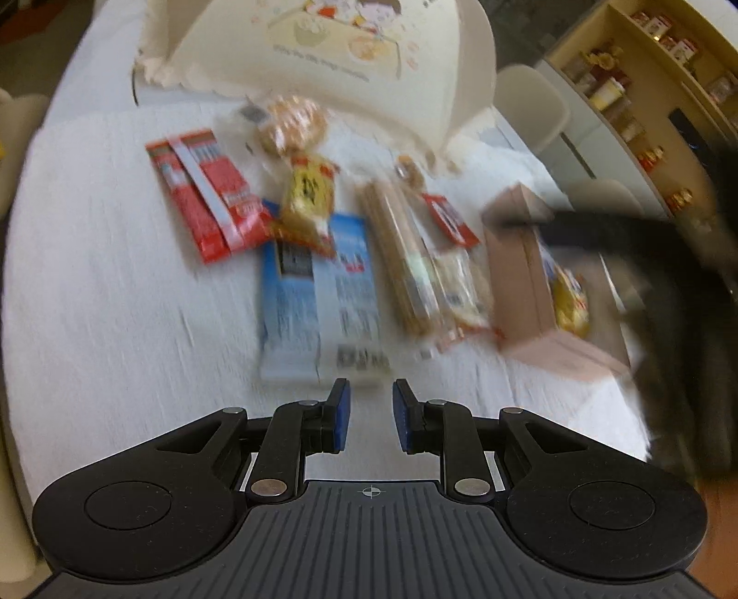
depth from camera for point (610, 160)
=> around 41.3 inches
Point (479, 248) or the blue packet at (318, 295): which one is nearer the camera?
=> the blue packet at (318, 295)
Roughly how far is the blue packet at (318, 295) from point (268, 209) in the actual scene?
=> around 3.1 inches
